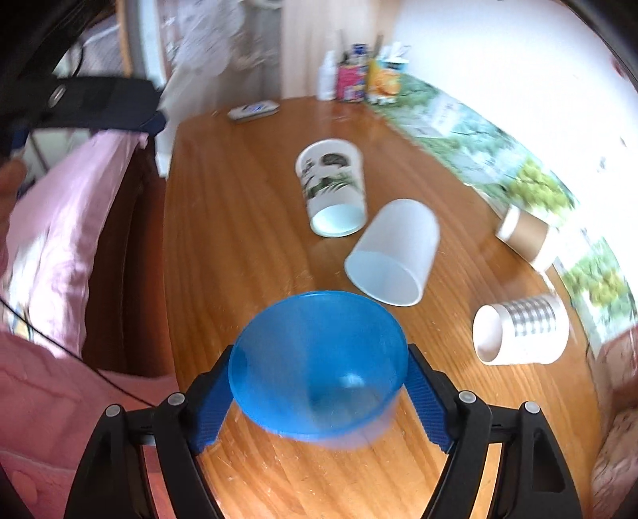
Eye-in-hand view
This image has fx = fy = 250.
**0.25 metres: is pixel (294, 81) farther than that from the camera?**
yep

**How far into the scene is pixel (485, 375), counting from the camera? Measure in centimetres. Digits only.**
18.0

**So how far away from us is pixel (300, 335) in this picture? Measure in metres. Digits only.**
0.109

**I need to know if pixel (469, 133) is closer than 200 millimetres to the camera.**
nope

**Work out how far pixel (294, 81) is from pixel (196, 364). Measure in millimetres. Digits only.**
591

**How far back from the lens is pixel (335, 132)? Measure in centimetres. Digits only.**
36.7

